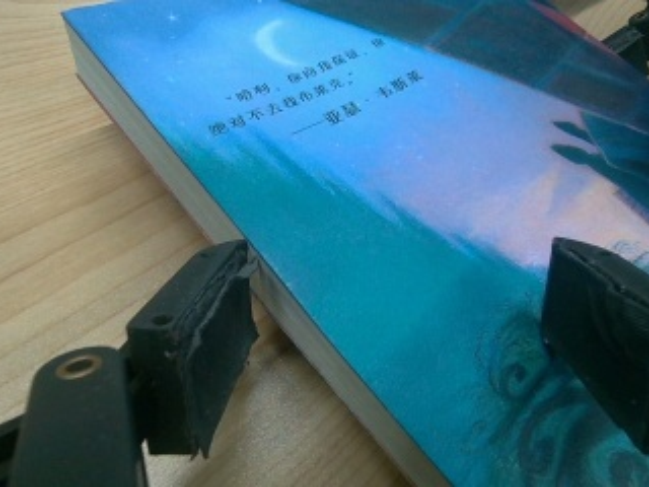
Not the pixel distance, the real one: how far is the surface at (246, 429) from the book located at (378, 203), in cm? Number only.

6.7

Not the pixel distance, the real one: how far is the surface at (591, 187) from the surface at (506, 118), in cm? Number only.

3.2

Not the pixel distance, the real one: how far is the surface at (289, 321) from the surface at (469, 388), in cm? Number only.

3.9

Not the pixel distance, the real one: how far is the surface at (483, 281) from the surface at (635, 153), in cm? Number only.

8.6

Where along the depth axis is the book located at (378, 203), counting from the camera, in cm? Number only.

10.1

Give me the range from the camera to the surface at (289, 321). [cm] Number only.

9.6

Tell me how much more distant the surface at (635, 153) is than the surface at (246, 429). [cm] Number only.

2.1

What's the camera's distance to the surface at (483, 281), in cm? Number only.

9.5

